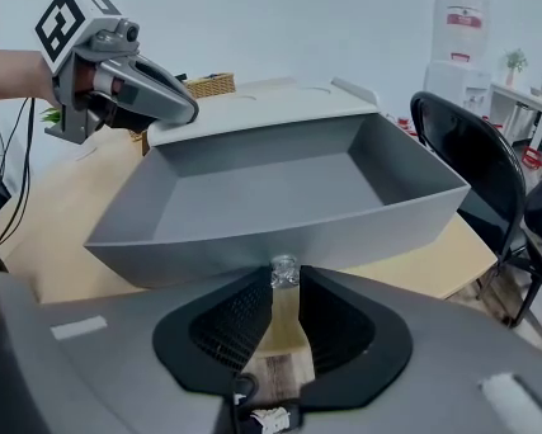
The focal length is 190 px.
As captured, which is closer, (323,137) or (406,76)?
(323,137)

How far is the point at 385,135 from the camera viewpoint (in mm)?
152

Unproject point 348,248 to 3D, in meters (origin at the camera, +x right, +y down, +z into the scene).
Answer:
(0.047, 0.020, 0.113)

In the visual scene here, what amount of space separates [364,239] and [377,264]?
0.040 m

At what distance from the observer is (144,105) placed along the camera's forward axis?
145mm

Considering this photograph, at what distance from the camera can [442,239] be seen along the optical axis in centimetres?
12.7

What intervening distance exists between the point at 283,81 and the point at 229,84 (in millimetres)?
396

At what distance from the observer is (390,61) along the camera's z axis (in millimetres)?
702

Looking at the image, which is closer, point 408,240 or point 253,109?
point 408,240

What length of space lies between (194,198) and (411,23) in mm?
1332

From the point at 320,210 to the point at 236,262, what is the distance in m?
0.083

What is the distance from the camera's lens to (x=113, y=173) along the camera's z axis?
11.92 inches

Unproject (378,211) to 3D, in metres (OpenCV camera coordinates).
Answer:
(0.054, -0.001, 0.088)

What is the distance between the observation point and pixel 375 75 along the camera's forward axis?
76.6 cm

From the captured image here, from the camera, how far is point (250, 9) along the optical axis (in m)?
0.540

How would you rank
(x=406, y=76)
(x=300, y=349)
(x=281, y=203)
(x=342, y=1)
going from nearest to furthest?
1. (x=300, y=349)
2. (x=281, y=203)
3. (x=342, y=1)
4. (x=406, y=76)

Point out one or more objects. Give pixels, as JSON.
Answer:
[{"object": "small clear knob", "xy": [284, 270]}]

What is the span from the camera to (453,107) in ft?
0.808
